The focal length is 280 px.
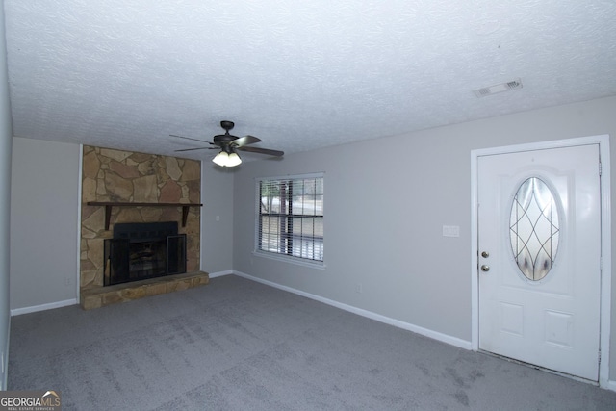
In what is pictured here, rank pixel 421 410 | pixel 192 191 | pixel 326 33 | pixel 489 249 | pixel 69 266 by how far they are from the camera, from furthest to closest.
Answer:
pixel 192 191
pixel 69 266
pixel 489 249
pixel 421 410
pixel 326 33

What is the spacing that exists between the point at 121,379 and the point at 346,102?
311 cm

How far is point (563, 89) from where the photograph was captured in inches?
87.5

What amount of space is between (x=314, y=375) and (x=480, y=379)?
58.0 inches

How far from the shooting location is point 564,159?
2.58 meters

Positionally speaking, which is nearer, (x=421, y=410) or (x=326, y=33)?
(x=326, y=33)

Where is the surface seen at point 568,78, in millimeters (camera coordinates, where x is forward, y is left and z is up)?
(2029, -1872, 913)

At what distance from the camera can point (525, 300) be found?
109 inches

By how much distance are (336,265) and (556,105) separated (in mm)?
3109

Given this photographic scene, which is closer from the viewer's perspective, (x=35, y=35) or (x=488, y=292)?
(x=35, y=35)

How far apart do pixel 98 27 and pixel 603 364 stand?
4.36 meters

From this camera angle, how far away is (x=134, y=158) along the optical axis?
4.85 metres

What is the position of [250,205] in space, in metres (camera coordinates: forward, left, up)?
(5.84, 1.18, 0.00)

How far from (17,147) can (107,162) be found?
101cm

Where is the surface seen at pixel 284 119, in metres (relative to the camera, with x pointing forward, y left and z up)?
(3.01, 0.25, 0.91)

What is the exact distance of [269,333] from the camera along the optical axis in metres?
3.34

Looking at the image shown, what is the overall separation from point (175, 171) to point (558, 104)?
5565 mm

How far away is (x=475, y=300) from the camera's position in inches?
119

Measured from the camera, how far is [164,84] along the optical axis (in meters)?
2.16

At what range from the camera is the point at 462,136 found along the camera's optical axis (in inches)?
122

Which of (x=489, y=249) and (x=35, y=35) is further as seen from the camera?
(x=489, y=249)

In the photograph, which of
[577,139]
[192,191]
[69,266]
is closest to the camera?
[577,139]

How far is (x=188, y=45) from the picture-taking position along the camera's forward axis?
1646mm
